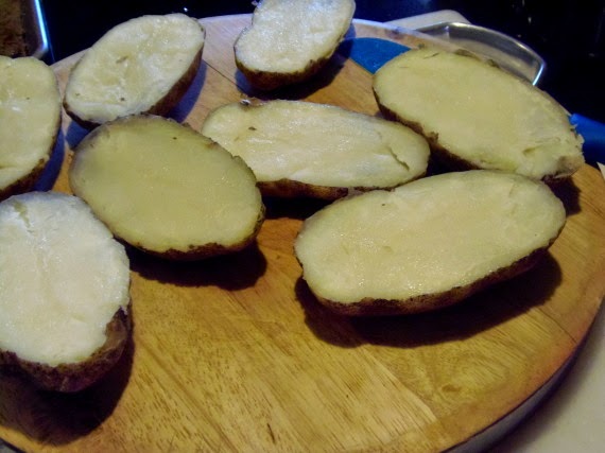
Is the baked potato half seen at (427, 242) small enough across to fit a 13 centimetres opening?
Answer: Yep.
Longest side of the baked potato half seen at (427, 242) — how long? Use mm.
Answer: About 110 millimetres.
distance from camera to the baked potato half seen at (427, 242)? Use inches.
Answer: About 16 inches.
